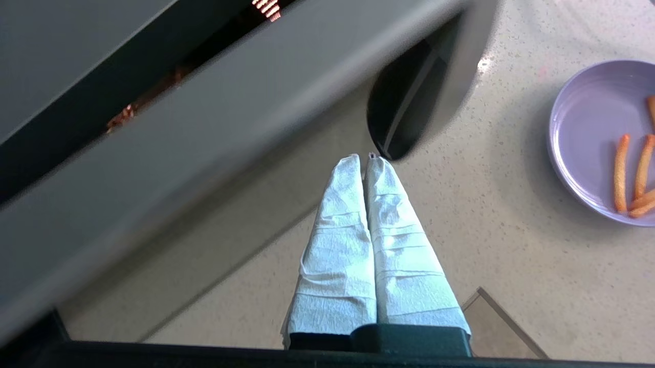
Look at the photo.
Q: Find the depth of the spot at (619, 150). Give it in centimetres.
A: 38.7 centimetres.
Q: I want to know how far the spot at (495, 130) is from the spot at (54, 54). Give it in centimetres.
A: 40.9 centimetres.
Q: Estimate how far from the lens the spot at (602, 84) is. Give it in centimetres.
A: 39.9 centimetres.
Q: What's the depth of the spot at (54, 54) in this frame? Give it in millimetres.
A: 117 millimetres.
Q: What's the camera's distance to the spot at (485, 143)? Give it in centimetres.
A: 39.2 centimetres.
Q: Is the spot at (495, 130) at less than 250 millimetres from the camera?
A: No.
